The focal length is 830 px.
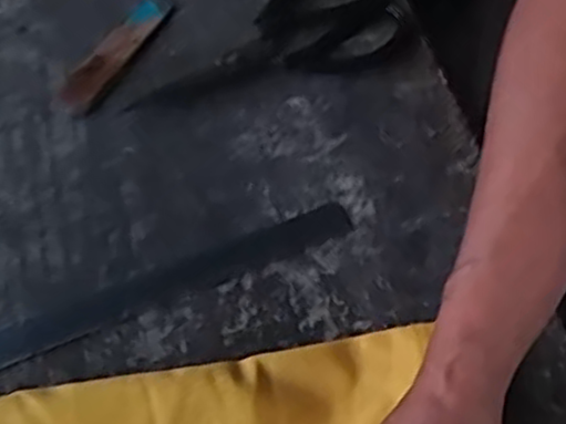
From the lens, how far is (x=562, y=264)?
1.228 ft

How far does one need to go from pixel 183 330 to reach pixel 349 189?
14.6 cm

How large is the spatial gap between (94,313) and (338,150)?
0.643ft

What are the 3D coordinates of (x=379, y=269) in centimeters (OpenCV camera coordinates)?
(6.2, 3.7, 52.5)

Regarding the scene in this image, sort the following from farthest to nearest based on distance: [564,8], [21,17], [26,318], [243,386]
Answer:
[21,17], [26,318], [243,386], [564,8]

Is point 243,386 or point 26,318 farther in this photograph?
point 26,318

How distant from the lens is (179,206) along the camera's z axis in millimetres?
568

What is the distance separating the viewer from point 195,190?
0.576m

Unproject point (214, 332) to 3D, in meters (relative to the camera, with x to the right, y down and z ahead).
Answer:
(-0.040, 0.073, 0.510)

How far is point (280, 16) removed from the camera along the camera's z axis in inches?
26.23

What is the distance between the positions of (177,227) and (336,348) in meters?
0.143

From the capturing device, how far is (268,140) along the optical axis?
0.599 m

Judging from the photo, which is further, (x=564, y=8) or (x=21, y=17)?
(x=21, y=17)

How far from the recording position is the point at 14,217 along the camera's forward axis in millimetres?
575

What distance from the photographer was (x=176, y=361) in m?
0.501

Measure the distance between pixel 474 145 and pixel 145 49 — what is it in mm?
257

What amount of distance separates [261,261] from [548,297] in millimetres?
211

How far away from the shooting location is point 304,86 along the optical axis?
2.050 feet

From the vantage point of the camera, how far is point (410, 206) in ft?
1.810

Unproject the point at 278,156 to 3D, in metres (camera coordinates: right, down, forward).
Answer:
(-0.001, -0.037, 0.590)

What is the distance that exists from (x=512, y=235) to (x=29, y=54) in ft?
1.439

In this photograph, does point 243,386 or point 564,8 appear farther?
point 243,386

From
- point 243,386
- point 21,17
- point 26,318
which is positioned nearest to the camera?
point 243,386
